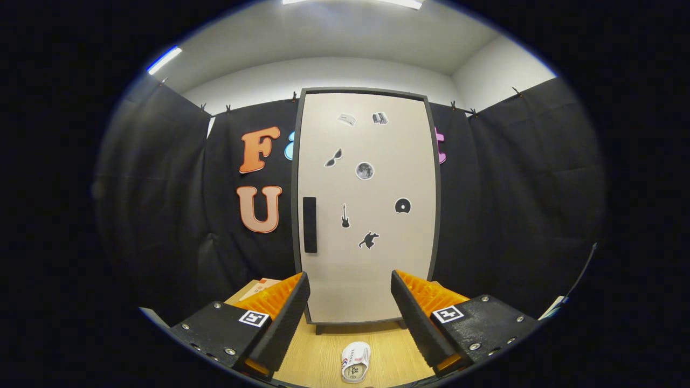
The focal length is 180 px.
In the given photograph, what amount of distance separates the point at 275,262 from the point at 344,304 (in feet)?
2.050

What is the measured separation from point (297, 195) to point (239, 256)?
83.1cm

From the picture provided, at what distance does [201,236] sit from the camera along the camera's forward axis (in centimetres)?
74.6

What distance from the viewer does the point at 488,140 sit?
87.1 centimetres

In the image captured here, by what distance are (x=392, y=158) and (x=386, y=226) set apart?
0.187m

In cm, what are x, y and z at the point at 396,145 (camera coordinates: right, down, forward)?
(11.4, -15.6, 40.5)

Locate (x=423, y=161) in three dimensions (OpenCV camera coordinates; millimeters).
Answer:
(186, -115, 410)

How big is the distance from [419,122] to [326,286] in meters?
0.551

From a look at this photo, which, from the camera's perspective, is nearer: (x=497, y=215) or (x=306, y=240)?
(x=306, y=240)

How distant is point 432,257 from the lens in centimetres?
41.8

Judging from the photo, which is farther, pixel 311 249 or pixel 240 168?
pixel 240 168

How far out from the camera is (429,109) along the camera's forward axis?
40.9 centimetres

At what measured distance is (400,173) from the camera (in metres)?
0.407

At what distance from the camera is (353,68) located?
101.0 centimetres

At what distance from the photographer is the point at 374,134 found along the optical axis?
40.2 cm

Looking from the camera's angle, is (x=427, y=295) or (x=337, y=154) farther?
(x=337, y=154)

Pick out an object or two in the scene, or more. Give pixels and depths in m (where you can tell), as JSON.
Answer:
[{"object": "dark vertical handle", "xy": [310, 225], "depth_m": 0.376}, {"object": "brown cardboard box", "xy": [259, 288]}, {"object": "white shoe", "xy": [356, 362]}, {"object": "tall shoe cabinet", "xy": [372, 258], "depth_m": 0.407}, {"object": "wooden floor", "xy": [312, 355]}]

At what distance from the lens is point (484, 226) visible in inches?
36.42
